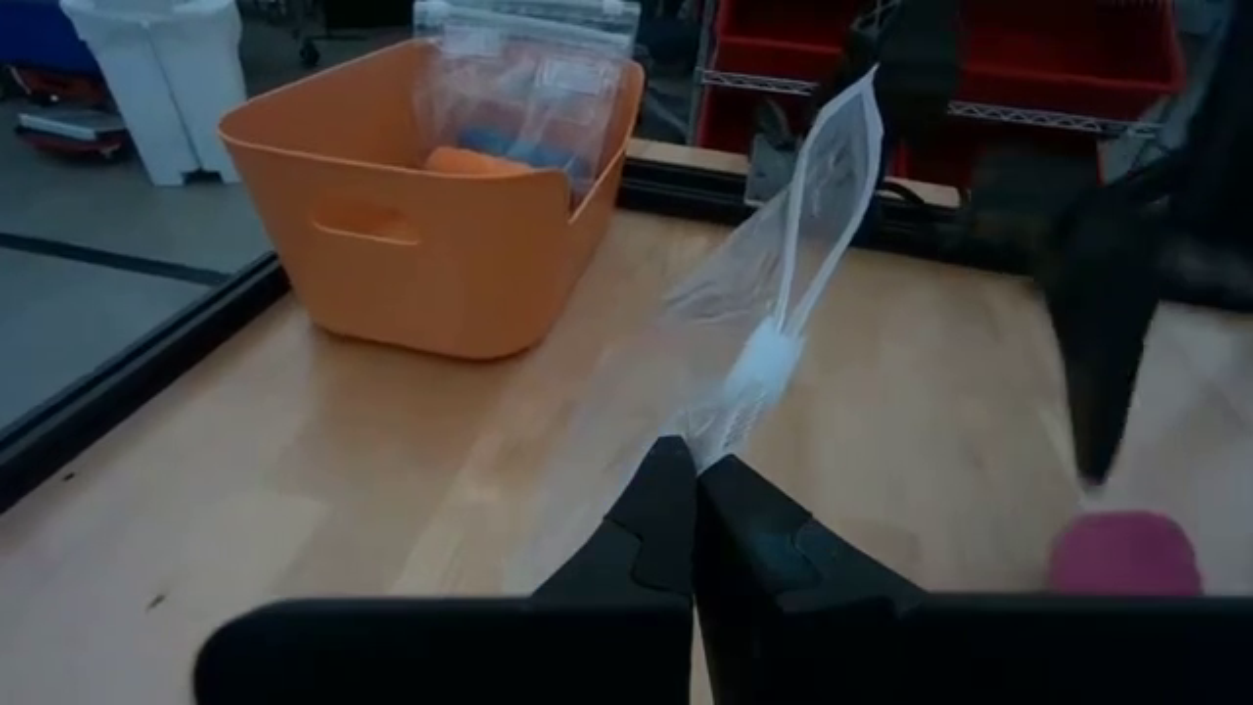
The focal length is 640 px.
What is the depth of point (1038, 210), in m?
0.206
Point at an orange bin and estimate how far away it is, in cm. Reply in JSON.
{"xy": [433, 257], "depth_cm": 31.2}
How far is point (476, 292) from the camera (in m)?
0.328
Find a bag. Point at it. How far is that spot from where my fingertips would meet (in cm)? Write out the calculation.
Where the fingertips would meet: at (689, 468), depth ≈ 11.0 cm
Bag: at (515, 94), depth ≈ 48.1 cm
Forward = object depth - fingertip depth = 48.1 - 11.0 = 37.1 cm
Right of the fingertips ≈ -9.8 cm
Down from the fingertips ≈ -22.0 cm
Straight-line distance = √(forward² + right² + down²) = √(37.1² + (-9.8)² + (-22.0)²) = 44.2 cm
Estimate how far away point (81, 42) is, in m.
2.067
